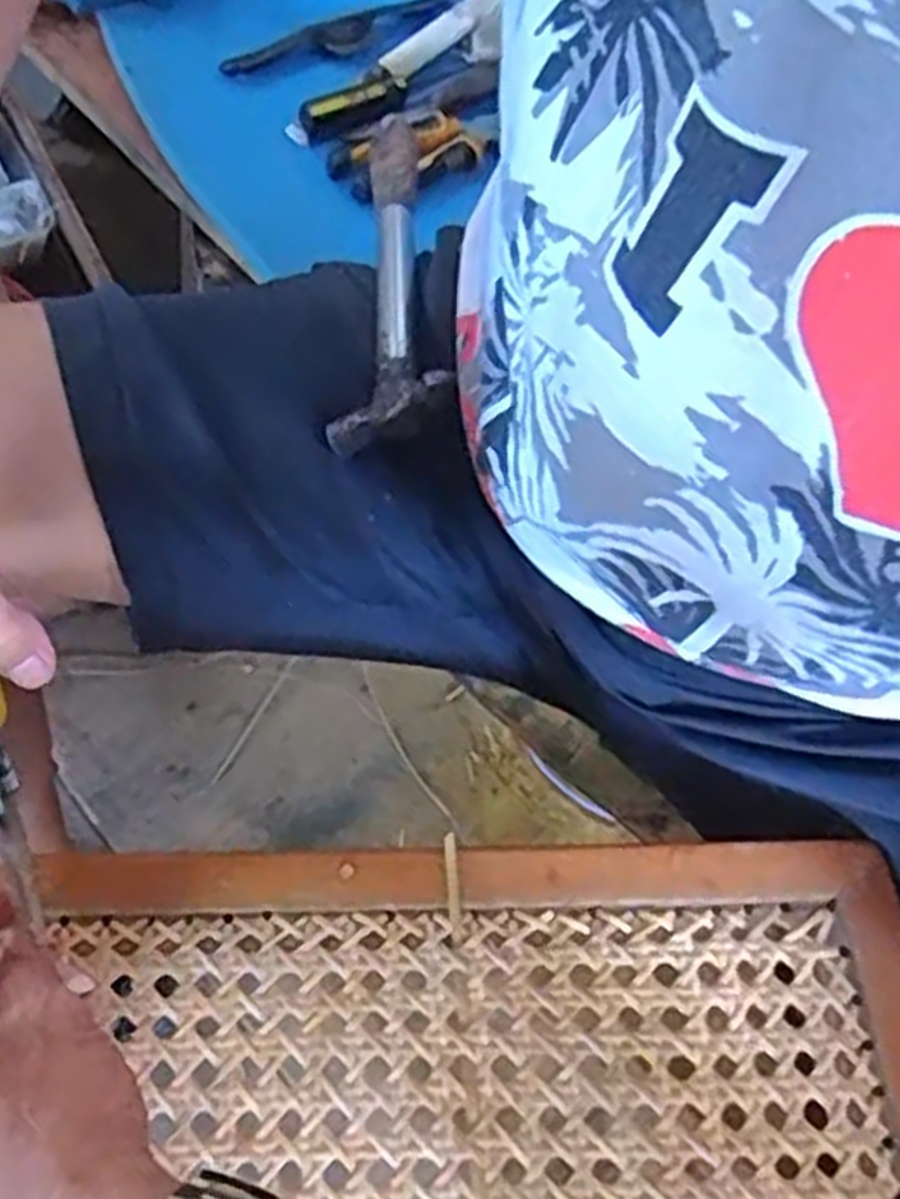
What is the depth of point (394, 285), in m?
0.509
